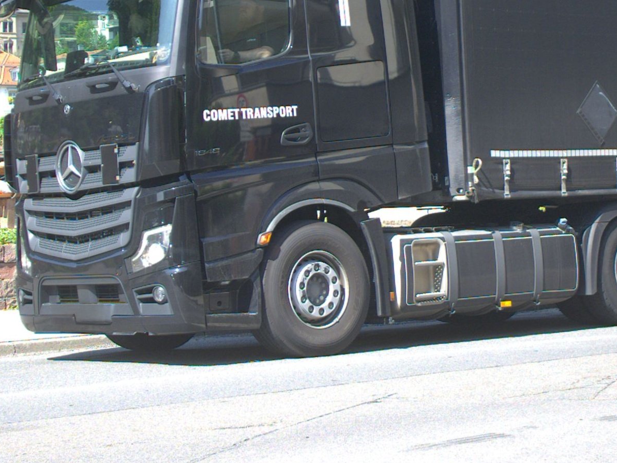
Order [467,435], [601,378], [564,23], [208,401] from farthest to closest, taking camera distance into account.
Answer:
[564,23] → [601,378] → [208,401] → [467,435]

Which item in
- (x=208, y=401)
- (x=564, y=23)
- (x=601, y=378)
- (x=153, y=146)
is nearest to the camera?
(x=208, y=401)

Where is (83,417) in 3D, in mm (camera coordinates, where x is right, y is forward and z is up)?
(-1322, 10380, -1085)

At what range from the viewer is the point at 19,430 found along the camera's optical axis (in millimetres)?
10011

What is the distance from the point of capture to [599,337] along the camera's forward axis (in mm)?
14748

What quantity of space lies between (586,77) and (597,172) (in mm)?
814

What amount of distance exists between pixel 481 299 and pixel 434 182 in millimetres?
1095

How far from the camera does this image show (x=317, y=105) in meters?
13.6

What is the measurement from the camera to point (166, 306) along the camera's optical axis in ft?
44.0

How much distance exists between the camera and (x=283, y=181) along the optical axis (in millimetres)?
13281

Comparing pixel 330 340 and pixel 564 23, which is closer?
pixel 330 340

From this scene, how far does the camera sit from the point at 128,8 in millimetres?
14896

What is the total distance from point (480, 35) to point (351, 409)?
16.2 ft

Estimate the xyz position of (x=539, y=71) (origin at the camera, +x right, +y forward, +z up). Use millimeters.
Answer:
(1934, 14890, 1332)

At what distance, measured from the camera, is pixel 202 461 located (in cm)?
894

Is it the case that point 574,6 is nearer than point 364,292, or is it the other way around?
point 364,292

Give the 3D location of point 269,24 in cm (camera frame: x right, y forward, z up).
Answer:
(-33, 1525, 177)

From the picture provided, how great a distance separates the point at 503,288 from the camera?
14729 millimetres

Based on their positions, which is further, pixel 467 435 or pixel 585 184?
pixel 585 184

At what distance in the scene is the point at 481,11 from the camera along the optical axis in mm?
14731

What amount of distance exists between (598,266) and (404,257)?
216 cm

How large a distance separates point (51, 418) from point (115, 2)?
18.1ft

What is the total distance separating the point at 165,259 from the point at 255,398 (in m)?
2.39
